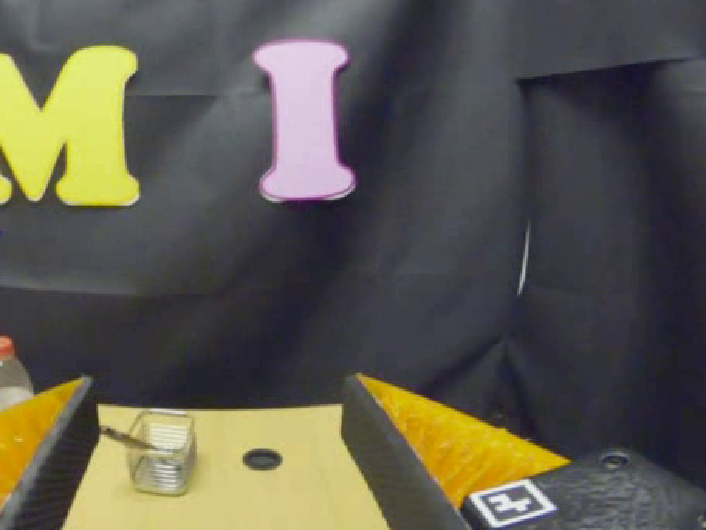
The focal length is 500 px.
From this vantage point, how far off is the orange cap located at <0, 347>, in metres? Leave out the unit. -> 0.486
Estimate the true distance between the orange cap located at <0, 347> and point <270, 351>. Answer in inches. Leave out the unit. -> 20.6
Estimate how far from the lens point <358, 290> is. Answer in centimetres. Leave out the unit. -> 94.7
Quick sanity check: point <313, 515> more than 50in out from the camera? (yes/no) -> no
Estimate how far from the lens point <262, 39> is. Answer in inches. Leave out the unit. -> 30.0
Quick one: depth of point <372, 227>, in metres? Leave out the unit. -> 0.912
